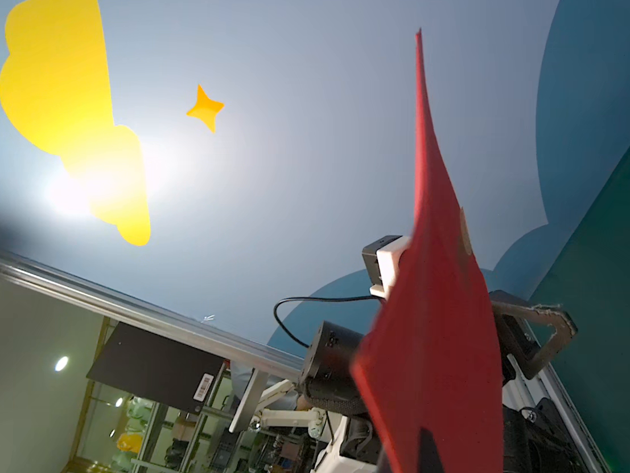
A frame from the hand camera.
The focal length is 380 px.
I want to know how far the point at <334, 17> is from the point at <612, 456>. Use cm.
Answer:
64 centimeters
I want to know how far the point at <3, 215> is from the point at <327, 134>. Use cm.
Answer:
60 centimeters
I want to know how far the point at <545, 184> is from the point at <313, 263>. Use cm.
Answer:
43 centimeters
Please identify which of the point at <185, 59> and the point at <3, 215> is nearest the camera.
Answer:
the point at <185, 59>
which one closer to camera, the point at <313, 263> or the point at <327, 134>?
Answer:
the point at <327, 134>
